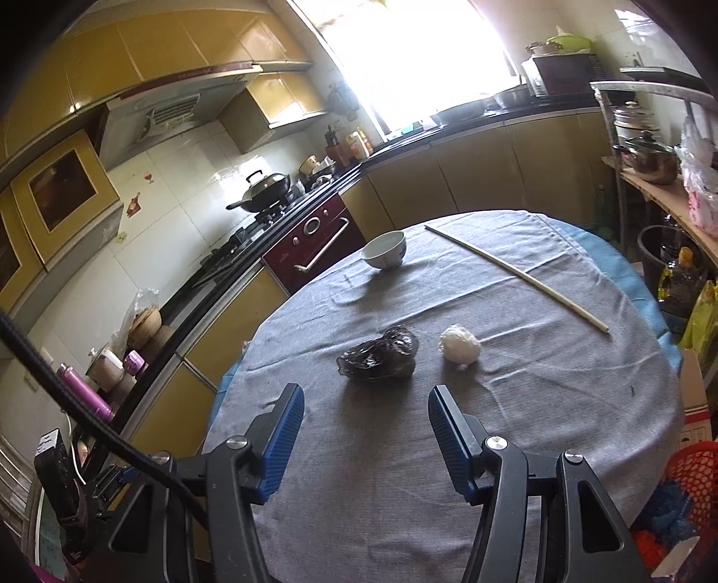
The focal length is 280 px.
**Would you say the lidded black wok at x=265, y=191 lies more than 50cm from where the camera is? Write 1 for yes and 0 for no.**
1

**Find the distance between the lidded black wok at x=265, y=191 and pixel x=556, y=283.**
The 3D distance between the lidded black wok at x=265, y=191 and pixel x=556, y=283 comes to 124.9cm.

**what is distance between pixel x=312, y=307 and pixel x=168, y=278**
The distance from pixel x=312, y=307 to pixel x=168, y=278 is 89.1cm.

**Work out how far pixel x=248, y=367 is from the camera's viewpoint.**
The camera's distance to pixel x=248, y=367 comes out to 61.9cm.

